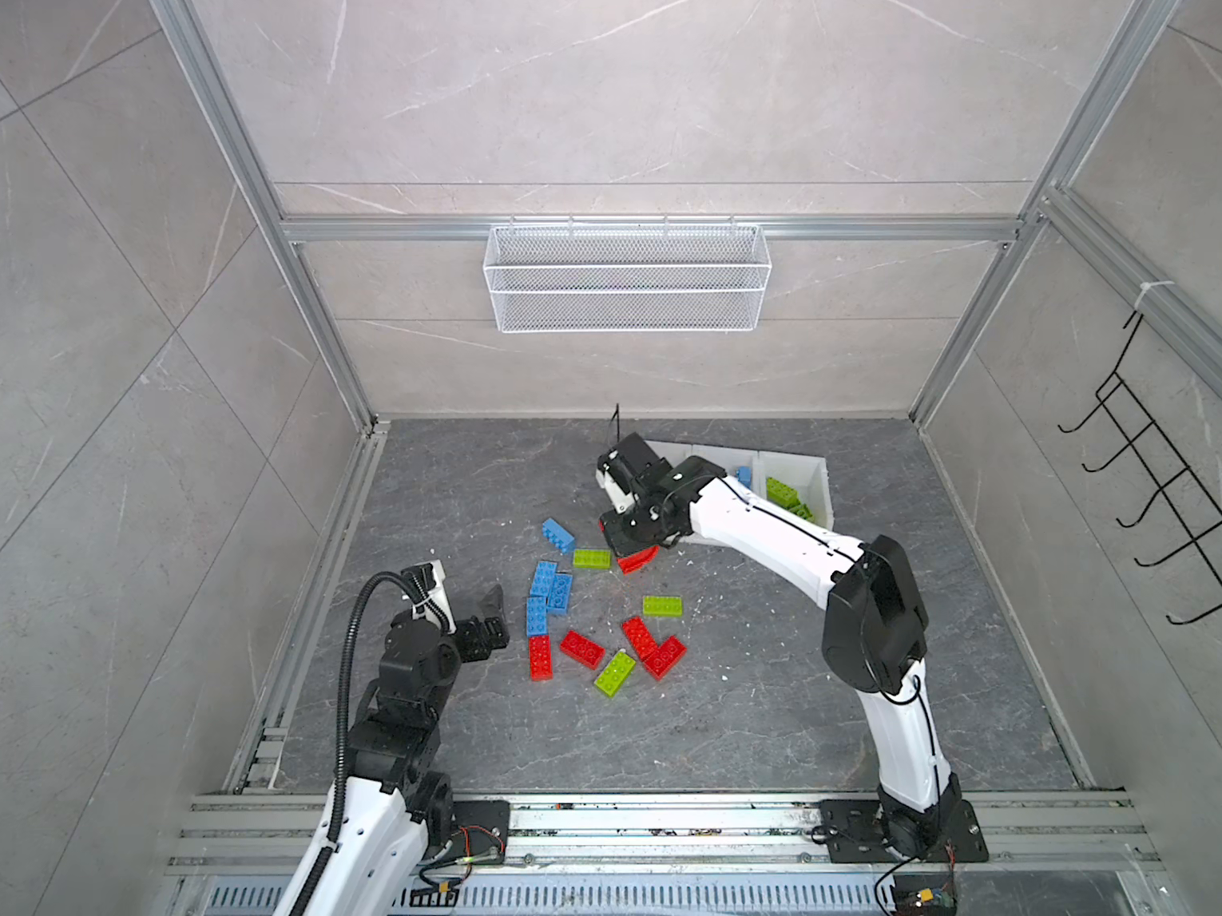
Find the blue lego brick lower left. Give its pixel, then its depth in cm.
(537, 604), 93.9 cm
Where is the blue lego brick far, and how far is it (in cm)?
(561, 538), 101.1 cm
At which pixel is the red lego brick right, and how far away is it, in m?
(664, 656), 0.887 m
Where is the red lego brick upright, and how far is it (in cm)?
(541, 650), 89.4 cm
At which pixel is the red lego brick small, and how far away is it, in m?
(585, 651), 0.891 m
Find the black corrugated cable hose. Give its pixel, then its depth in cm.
(394, 575), 62.6 cm
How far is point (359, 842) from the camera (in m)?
0.515
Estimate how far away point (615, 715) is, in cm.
84.9
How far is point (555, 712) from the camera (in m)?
0.852
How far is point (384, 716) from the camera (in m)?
0.617
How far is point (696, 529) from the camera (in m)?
0.661
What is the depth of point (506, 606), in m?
0.950
